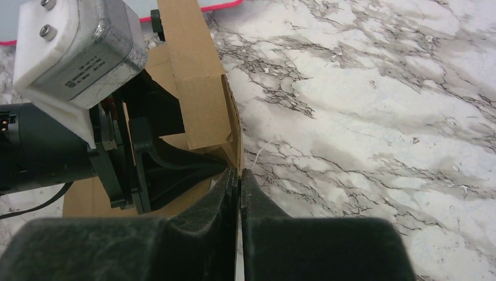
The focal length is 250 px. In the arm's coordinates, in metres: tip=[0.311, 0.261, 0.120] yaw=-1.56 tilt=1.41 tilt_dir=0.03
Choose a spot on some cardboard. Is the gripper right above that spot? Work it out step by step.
Cardboard: at (185, 68)
Going straight down, the gripper lands at: (259, 218)
Error right in the image ≈ -0.026 m
Error up in the image ≈ 0.051 m
Image right, in the arm's axes = (cos(yaw), sin(yaw)) = (cos(-1.56), sin(-1.56)) = (0.011, -1.000)
Image up, in the arm's axes = (-sin(yaw), cos(yaw)) = (1.000, 0.011)
Move = error right × image right + error up × image up = -0.026 × (0.011, -1.000) + 0.051 × (1.000, 0.011) = (0.051, 0.027) m
New position = tip + move = (0.311, 0.261) + (0.051, 0.027) = (0.362, 0.288) m
Length of the move = √(0.051² + 0.027²) = 0.058 m
Lined up (within 0.02 m)? 0.058 ≥ 0.02, so no
